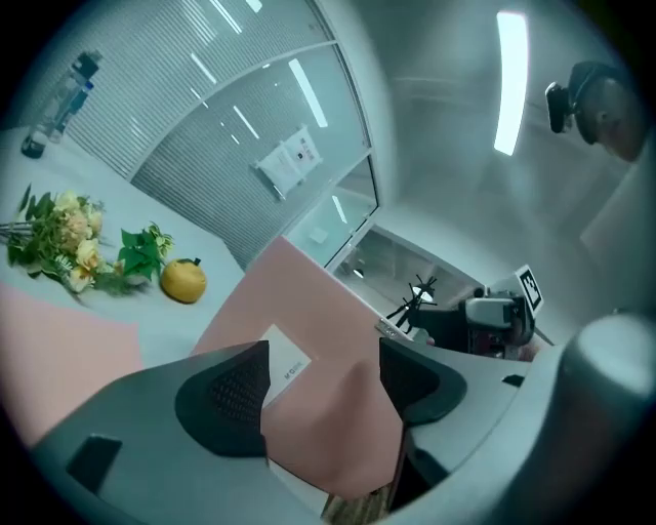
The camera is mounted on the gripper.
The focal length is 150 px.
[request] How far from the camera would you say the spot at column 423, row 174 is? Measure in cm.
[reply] 197.3 centimeters, roughly.
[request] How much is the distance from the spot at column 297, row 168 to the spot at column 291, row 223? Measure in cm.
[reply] roughly 46.7 centimeters
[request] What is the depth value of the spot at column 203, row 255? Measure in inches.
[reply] Roughly 18.9 inches.
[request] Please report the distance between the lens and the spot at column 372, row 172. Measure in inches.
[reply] It's roughly 67.2 inches from the lens.
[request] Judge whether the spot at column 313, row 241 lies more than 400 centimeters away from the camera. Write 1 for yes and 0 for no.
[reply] 0
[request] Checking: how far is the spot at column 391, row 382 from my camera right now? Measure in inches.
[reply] Close to 2.7 inches.
